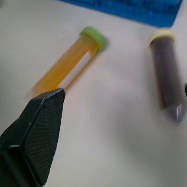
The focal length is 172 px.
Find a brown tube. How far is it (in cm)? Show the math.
Pixel: (166, 74)
Opposite edges: (155, 78), (179, 73)
Span in the image = sqrt((179 - 155)^2 + (78 - 73)^2) = 25 px
Physical span ≈ 2.7 cm
Distance = focal length * physical span / span in the image = 172 * 2.7 / 25 = 18.6 cm
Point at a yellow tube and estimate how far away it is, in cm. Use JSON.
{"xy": [69, 63], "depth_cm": 20.5}
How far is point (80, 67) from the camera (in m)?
0.212
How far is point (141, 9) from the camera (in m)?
0.255
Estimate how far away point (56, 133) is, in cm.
8.4
